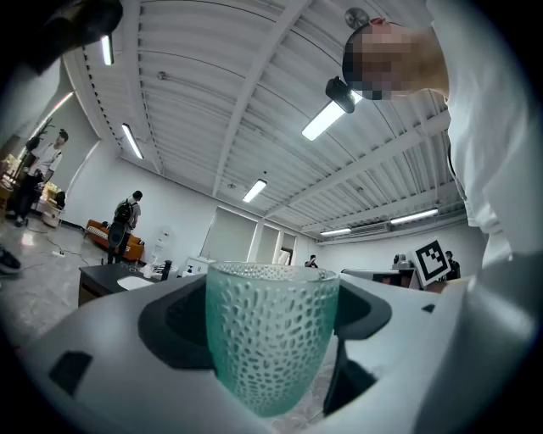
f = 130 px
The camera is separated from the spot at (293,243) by 518.0 centimeters.
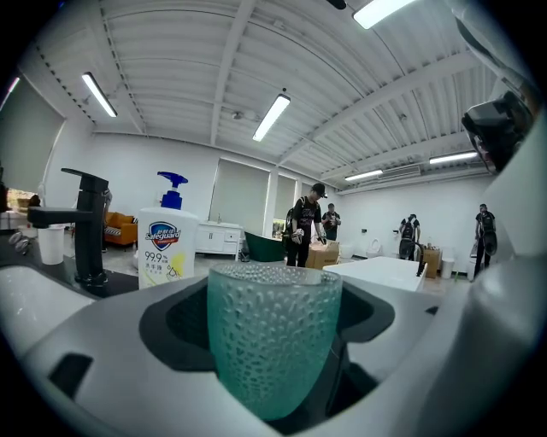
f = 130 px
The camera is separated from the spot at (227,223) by 318.5 centimeters.
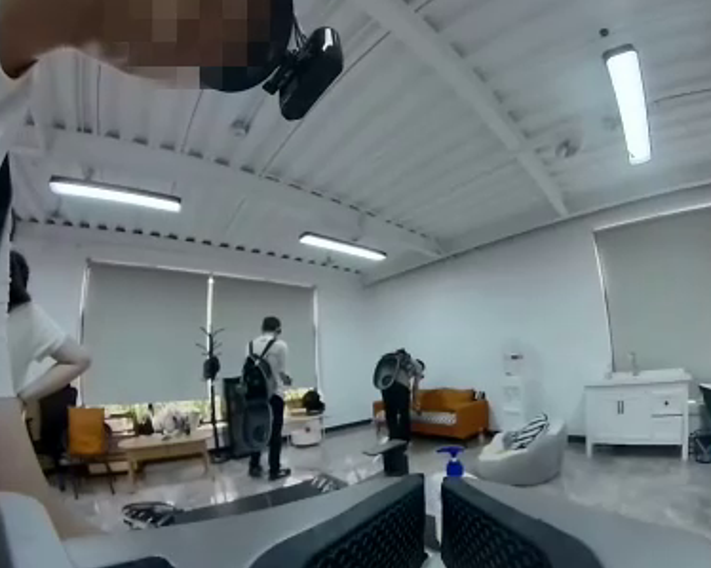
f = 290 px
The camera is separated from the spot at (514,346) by 292.0 centimeters.
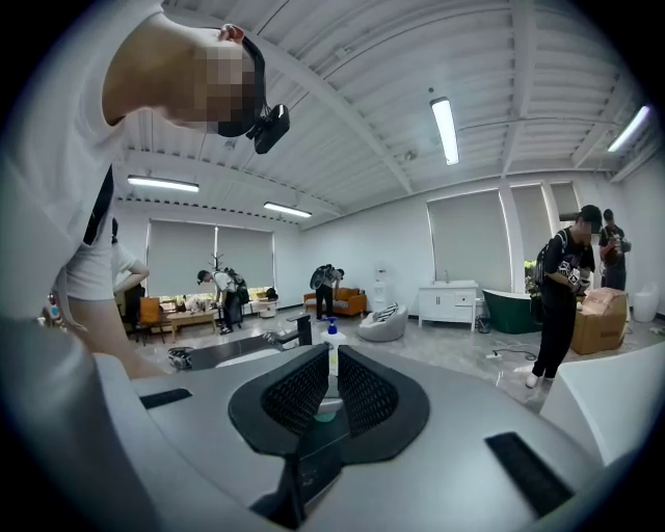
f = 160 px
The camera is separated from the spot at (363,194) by 336.0 centimeters.
